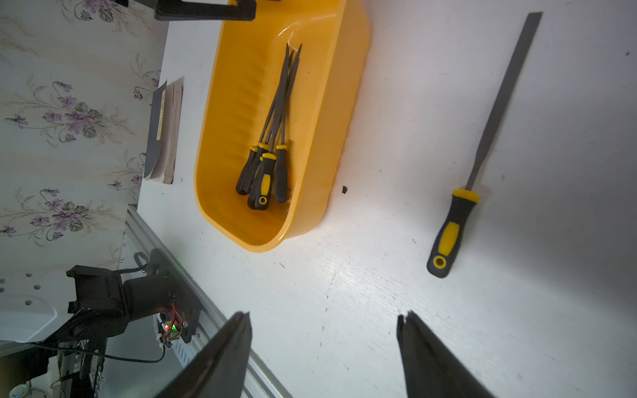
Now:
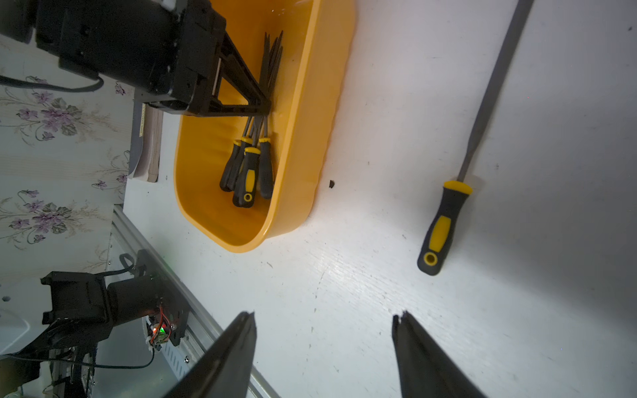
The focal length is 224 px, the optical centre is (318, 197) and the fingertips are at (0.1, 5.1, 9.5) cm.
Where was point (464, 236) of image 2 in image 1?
[472, 240]
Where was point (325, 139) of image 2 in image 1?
[339, 147]
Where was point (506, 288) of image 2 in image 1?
[512, 290]
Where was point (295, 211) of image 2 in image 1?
[309, 214]
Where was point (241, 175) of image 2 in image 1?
[256, 179]
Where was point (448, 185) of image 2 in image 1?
[457, 193]
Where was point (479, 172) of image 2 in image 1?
[486, 182]
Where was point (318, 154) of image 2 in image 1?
[333, 161]
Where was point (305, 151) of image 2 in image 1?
[322, 159]
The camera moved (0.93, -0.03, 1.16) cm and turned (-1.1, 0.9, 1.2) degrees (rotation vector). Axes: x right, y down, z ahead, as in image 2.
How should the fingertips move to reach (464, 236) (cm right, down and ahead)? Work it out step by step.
In image 1: (472, 240)
Lens distortion: small
Without the rotation = (472, 240) rotated by (1.1, -0.9, -1.2) degrees = (467, 232)
Parallax in y = 232 - 236 = -4 px, too small to triangulate
Depth by eye ~ 14.8 cm
Right of the camera ~ 9.7 cm
Down from the camera ~ 2.4 cm
Offset = (right, down, depth) - fingertips = (9.7, 2.4, 14.8) - (0.1, 5.1, 9.5) = (9.6, -2.7, 5.3) cm
Between the fingers? no
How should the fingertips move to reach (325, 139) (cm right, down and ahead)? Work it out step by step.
In image 1: (339, 147)
Lens distortion: small
Without the rotation = (339, 147) rotated by (1.1, -0.9, -1.2) degrees = (334, 142)
Parallax in x = 334 - 325 = 9 px, too small to triangulate
Depth by eye ~ 19.8 cm
Right of the camera ~ 0.6 cm
Down from the camera ~ -4.8 cm
Offset = (right, down, depth) - fingertips = (0.6, -4.8, 19.8) - (0.1, 5.1, 9.5) = (0.5, -9.9, 10.3) cm
Between the fingers? no
